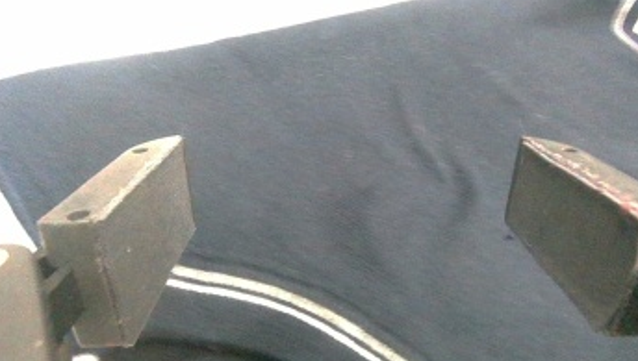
the spot at pixel (132, 23) distance from lens: 236 millimetres
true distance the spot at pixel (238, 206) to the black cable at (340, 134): not in this picture
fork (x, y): not in view
the spot at pixel (512, 110) distance from the garment at (373, 121): 98 millimetres
